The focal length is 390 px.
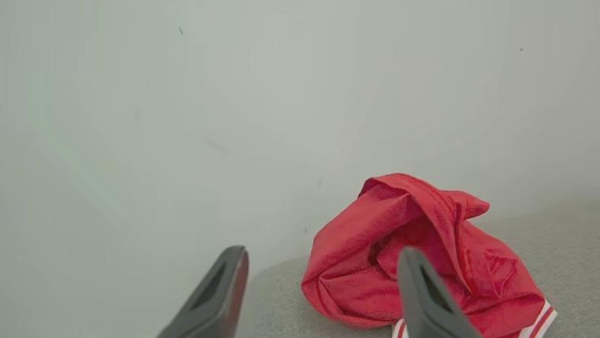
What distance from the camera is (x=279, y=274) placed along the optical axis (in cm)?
42.3

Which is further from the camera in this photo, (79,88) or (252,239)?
(252,239)

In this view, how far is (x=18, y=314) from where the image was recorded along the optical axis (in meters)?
0.63

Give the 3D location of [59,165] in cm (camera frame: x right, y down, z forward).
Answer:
(-35.0, -0.3, 58.6)

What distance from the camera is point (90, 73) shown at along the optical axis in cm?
56.4

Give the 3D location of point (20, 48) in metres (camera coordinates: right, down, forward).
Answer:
(-0.360, -0.154, 0.541)

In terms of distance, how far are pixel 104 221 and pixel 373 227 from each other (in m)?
0.50

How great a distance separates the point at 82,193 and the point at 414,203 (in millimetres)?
531

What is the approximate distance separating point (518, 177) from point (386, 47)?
1.245 feet

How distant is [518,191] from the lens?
2.482ft

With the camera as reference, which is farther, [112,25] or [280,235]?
[280,235]

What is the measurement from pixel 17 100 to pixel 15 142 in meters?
0.06

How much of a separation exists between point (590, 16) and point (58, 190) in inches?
36.23

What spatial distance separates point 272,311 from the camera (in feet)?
1.18

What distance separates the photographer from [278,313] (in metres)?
0.35

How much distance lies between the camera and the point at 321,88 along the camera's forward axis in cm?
62.8

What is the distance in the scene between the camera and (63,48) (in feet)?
1.81

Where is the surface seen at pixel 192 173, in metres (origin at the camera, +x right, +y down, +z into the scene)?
(-0.171, 0.008, 0.626)

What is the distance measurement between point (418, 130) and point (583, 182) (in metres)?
0.42

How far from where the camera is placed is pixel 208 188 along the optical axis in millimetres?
639
